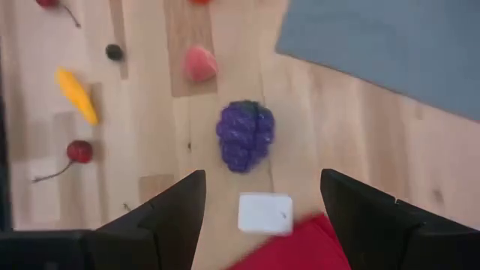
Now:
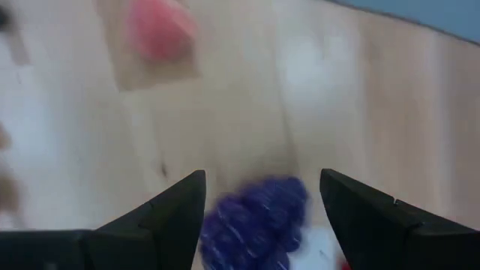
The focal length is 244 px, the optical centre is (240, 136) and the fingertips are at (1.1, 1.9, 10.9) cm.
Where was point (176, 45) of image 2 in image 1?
[207, 73]
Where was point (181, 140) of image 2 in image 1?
[202, 128]
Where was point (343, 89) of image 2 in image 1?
[301, 108]
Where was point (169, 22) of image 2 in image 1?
[205, 63]
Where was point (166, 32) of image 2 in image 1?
[202, 68]
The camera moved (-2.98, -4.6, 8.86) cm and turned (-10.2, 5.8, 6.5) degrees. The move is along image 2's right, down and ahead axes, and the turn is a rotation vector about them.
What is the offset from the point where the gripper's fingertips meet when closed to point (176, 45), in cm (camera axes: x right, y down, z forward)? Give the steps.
Match in image 1: (207, 73)
Lens distortion: small, but the shift is too small to rely on once the turn is undone
Estimated depth ≈ 12.0 cm
Right of the camera = (x - centre x) * depth / focal length = (176 - 240) * 12.0 / 244 = -3.1 cm
Down from the camera = (y - centre y) * depth / focal length = (45 - 136) * 12.0 / 244 = -4.5 cm
From the fingertips = (right, down, depth) - fingertips = (-3.1, -4.5, 12.0) - (1.1, 1.9, 10.9) = (-4.2, -6.4, 1.1) cm
Between the fingers? no
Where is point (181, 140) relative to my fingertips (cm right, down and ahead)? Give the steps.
Match in image 1: (202, 128)
Lens distortion: small
With the camera's turn undone = (202, 128) rotated by (10.2, -5.8, -6.5) degrees = (172, 89)
Parallax in y = 89 - 140 = -51 px
Pixels from centre = 89 - 136 = -47 px
Depth = (focal length * move down - pixels from centre * move ahead) / parallax = (244 * (-4.6) - (-47) * 8.86) / (-51) = (-1122.4 - (-416.42)) / (-51) = -705.98 / (-51) = 13.8 cm
Right of the camera = (x - centre x) * depth / focal length = (181 - 240) * 13.8 / 244 = -3.3 cm
Down from the camera = (y - centre y) * depth / focal length = (140 - 136) * 13.8 / 244 = 0.2 cm
From the fingertips = (right, down, depth) - fingertips = (-3.3, 0.2, 13.8) - (1.1, 1.9, 10.9) = (-4.4, -1.7, 2.9) cm
Between the fingers? no
